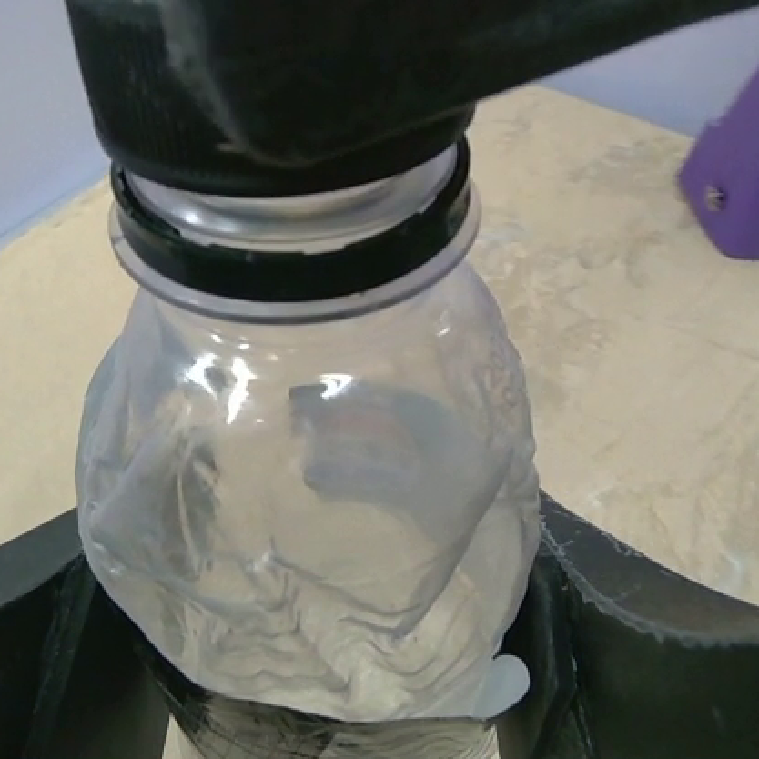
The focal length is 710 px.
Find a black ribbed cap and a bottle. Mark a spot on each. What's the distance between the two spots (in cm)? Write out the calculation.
Black ribbed cap: at (153, 126), depth ≈ 5.3 cm
Bottle: at (312, 488), depth ≈ 7.1 cm
Difference in the image plane ≈ 3.3 cm
Depth difference = 7.1 − 5.3 = 1.8 cm
Total distance = √(difference in the image plane² + depth difference²) = √(3.3² + 1.8²) = 3.8 cm
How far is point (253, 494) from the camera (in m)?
0.070
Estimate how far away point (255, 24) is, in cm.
4.1
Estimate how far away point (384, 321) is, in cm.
7.3
